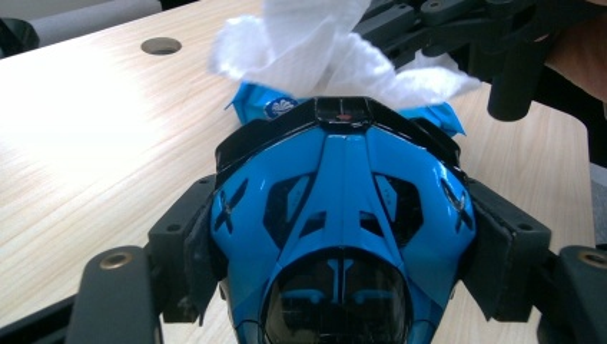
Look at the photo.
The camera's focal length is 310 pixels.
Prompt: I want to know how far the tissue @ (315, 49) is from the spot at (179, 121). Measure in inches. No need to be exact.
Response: ~9 inches.

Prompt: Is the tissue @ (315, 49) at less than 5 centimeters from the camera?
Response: No.

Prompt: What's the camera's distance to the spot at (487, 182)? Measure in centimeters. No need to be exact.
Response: ~31 centimeters.

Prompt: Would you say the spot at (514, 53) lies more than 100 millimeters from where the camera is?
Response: Yes.

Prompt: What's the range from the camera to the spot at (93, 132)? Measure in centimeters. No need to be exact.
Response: ~28 centimeters.

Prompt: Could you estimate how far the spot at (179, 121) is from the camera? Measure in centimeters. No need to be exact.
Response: ~31 centimeters.

